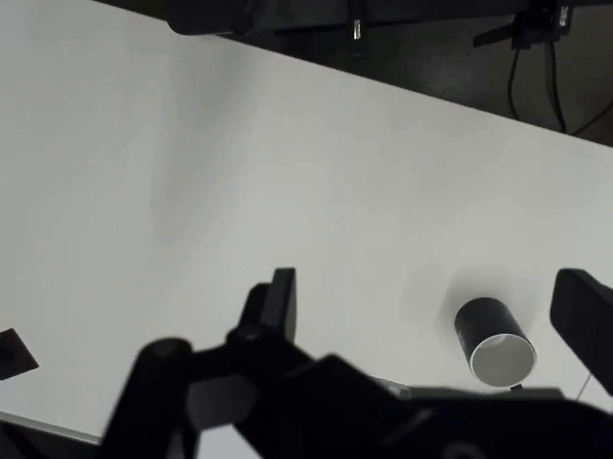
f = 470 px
what's the real distance the mug near (484, 324) to the spot at pixel (537, 239)
Round it. Approximately 14 cm
Would you say the spot at pixel (119, 132) sits under 95 cm away from the camera? Yes
How far into the scene is the mug near (484, 324), counting from the camera? Round it. Approximately 62 cm
What's farther from the viewpoint: the spot at pixel (226, 410) or the spot at pixel (414, 30)? The spot at pixel (414, 30)
